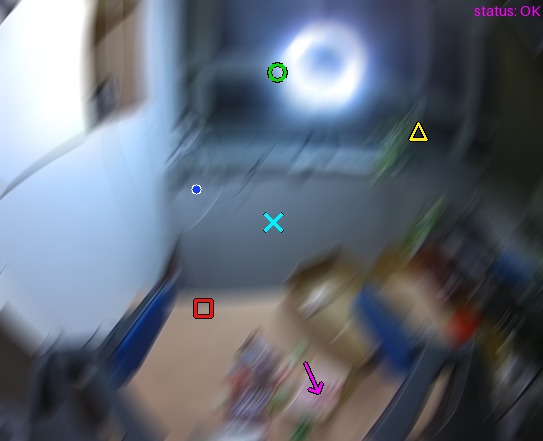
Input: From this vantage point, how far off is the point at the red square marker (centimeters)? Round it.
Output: 45
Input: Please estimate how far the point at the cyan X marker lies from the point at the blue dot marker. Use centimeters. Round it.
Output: 32
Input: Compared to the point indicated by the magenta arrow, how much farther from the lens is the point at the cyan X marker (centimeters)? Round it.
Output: 58
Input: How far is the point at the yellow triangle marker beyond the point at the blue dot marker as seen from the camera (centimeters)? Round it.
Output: 67
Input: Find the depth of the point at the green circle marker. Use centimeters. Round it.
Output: 116
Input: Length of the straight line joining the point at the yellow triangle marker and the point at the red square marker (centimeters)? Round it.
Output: 193
